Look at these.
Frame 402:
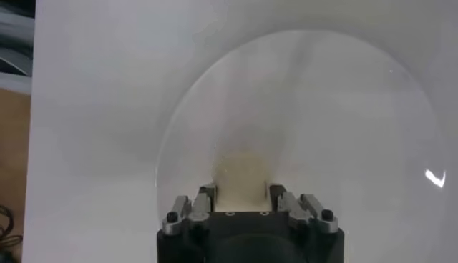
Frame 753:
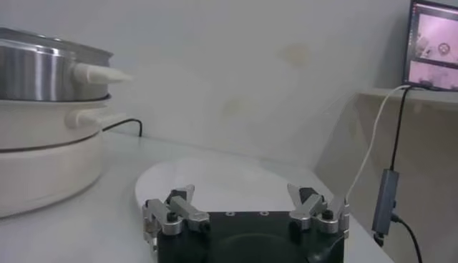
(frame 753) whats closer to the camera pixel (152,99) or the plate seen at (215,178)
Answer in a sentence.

Looking at pixel (152,99) and the plate seen at (215,178), the camera sits closer to the plate seen at (215,178).

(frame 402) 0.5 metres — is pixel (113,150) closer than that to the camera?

Yes

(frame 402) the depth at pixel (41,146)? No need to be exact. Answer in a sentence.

Pixel (41,146) is at a depth of 0.23 metres.

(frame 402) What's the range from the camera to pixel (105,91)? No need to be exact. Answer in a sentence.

The estimated depth of pixel (105,91) from the camera is 0.23 metres.

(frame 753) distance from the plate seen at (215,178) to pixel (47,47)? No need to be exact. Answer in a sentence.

The actual distance between the plate seen at (215,178) and pixel (47,47) is close to 0.35 metres.

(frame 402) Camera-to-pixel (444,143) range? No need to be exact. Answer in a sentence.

Seen from the camera, pixel (444,143) lies at a depth of 0.28 metres.

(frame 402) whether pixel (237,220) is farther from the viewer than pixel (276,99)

No

